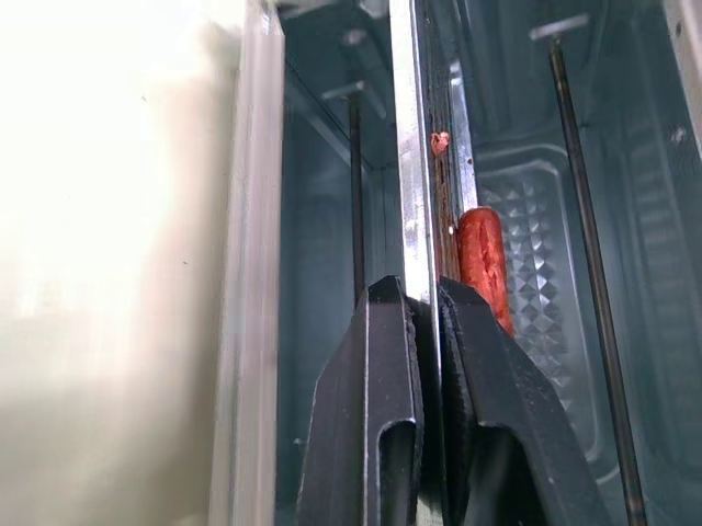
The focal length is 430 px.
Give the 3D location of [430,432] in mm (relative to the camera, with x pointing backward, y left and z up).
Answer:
(-69, -14, -27)

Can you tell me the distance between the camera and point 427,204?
0.295ft

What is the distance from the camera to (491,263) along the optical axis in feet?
0.450

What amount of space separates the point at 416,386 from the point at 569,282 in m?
0.255

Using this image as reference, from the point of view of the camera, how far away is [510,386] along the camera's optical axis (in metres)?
0.062

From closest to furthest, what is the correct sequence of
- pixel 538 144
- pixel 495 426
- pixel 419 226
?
pixel 495 426 → pixel 419 226 → pixel 538 144

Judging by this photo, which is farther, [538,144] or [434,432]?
[538,144]

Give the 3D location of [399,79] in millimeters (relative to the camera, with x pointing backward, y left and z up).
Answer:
(-104, -13, 44)

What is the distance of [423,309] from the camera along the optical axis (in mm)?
78

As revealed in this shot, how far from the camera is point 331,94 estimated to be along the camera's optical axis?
23.8 centimetres

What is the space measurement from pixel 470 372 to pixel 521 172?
0.268 m

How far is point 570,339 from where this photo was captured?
27.2cm

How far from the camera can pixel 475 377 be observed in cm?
6.2

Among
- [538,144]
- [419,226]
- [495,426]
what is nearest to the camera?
[495,426]

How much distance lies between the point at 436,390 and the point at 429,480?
0.046 feet

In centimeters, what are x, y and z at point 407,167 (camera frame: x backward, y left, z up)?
(-9.5, -1.4, 2.1)

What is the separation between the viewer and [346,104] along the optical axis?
0.246 metres

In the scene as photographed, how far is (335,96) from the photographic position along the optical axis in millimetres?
240

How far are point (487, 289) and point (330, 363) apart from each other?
0.081 meters

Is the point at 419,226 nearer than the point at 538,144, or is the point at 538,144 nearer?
the point at 419,226

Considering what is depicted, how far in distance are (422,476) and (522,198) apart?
10.37 inches

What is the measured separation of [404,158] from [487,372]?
51mm
